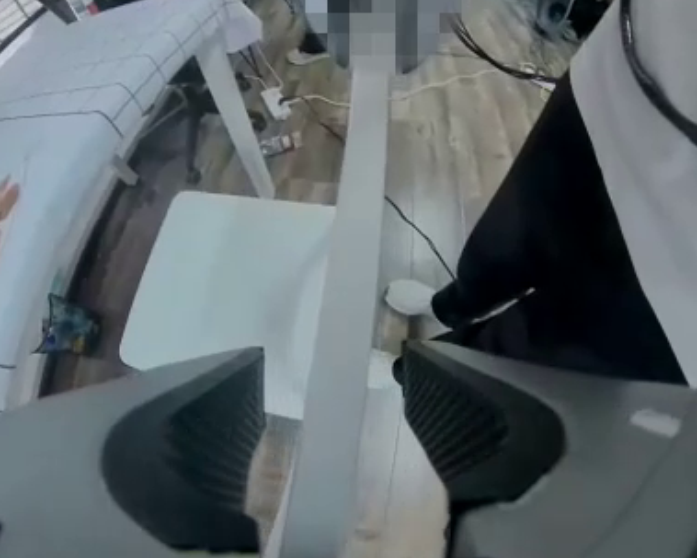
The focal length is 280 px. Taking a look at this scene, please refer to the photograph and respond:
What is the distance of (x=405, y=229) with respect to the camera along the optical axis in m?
1.023

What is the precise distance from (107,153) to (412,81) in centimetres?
151.1

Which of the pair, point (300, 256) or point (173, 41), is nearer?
point (173, 41)

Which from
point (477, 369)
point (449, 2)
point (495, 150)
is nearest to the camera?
point (477, 369)

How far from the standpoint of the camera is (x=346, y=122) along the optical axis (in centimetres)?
115.9

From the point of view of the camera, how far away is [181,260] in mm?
519

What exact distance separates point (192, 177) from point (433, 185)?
40.07 inches

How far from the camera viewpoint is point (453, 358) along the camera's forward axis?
8.1 centimetres

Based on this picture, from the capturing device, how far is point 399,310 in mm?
921

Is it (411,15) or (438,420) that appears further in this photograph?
(411,15)

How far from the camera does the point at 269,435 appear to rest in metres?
0.829

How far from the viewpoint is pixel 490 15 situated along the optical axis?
5.088 feet

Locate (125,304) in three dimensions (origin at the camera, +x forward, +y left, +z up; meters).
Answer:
(0.908, 0.852, -0.139)

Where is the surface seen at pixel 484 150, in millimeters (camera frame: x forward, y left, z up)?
(1135, -645, 569)

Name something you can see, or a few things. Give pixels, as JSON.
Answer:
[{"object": "rail", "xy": [355, 229]}]

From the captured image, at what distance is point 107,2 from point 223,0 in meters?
0.774

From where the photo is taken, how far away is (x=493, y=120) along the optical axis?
3.909 ft

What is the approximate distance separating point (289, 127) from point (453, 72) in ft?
3.399
